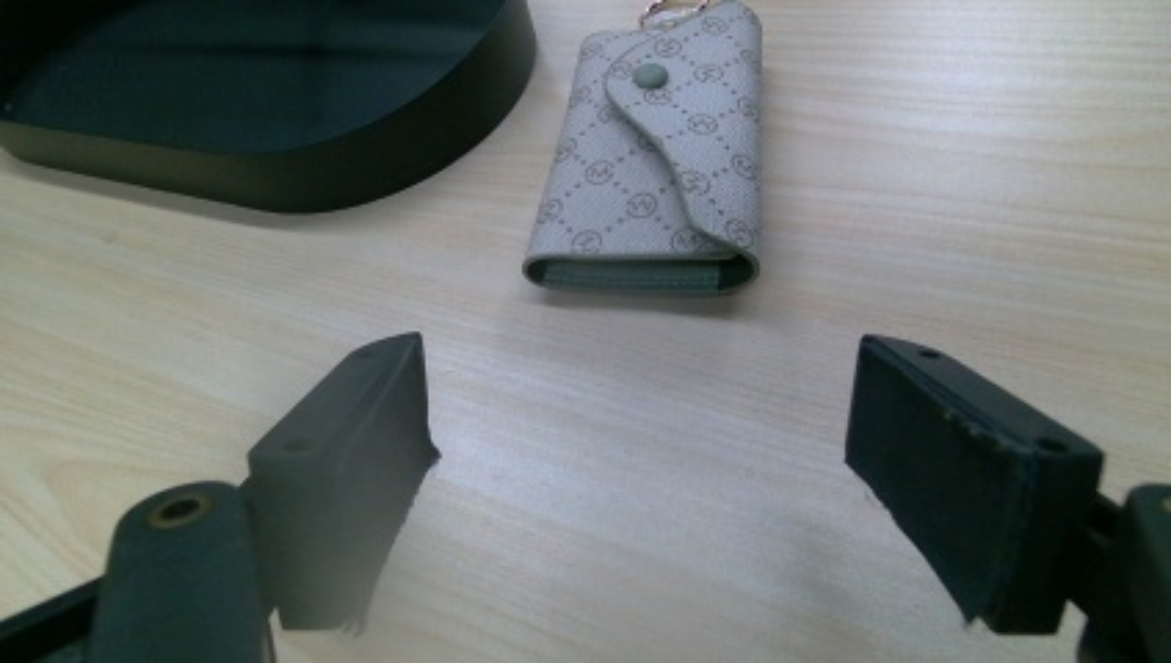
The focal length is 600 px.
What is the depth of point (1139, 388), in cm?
13.6
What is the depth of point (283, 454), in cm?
6.5
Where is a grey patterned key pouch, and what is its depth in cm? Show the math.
Location: (647, 214)
Opposite edges: (558, 145), (757, 148)
Size in the image = sqrt((757 - 558)**2 + (148 - 145)**2) = 199 px
Real size ~ 5.9 cm
Distance from the camera = focal length * real size / size in the image = 600 * 5.9 / 199 = 17.8 cm
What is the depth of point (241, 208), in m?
0.227
